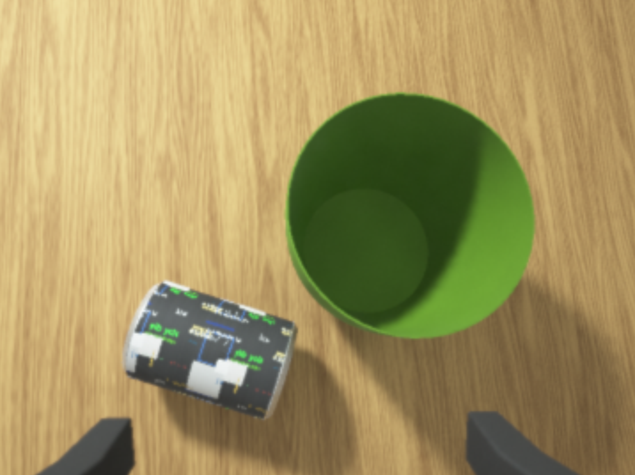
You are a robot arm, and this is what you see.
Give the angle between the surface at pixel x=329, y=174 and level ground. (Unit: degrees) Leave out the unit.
77
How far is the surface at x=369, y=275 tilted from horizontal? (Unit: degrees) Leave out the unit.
0
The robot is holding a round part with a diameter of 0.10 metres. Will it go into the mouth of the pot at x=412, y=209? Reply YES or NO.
YES.
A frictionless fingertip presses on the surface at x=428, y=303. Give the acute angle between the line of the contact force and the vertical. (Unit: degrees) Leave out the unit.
76
